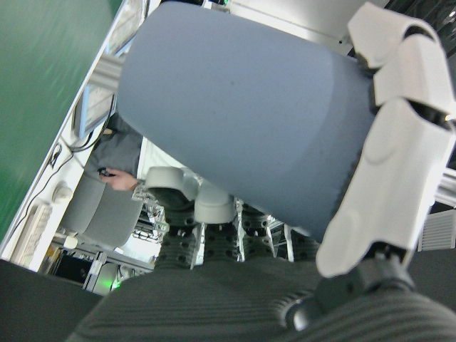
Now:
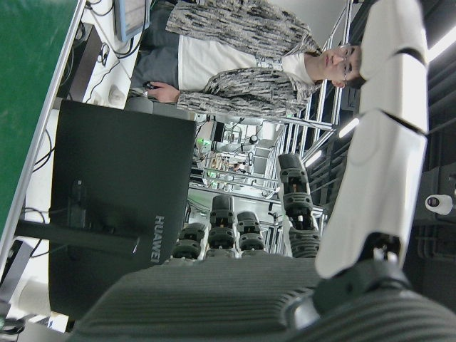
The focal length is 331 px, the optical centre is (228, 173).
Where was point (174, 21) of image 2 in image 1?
hidden
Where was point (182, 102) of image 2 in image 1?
[137, 194]
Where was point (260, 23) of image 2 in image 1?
hidden
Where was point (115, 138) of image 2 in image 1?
[39, 312]
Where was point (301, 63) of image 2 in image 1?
hidden
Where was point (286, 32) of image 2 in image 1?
hidden
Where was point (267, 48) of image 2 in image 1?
hidden
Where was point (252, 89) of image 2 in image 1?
hidden
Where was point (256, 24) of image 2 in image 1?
hidden
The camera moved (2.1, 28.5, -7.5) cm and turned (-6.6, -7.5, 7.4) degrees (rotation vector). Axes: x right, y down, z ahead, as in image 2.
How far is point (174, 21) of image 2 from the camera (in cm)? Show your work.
Same point in image 1: hidden, so can't triangulate
Estimated depth ≈ 147.0 cm
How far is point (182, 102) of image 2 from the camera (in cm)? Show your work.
Same point in image 1: (137, 194)
Lens distortion: small
With the camera's turn undone = (137, 194) rotated by (6.6, 7.5, -7.4) degrees = (183, 164)
Parallax in y = 164 - 102 = 62 px
Pixels from centre = 164 - 173 = -9 px
Depth = (focal length × move down - pixels from centre × move ahead) / parallax = (331 × 28.5 - (-9) × (-7.5)) / 62 = (9433.5 - 67.5) / 62 = 9366 / 62 = 151.1 cm
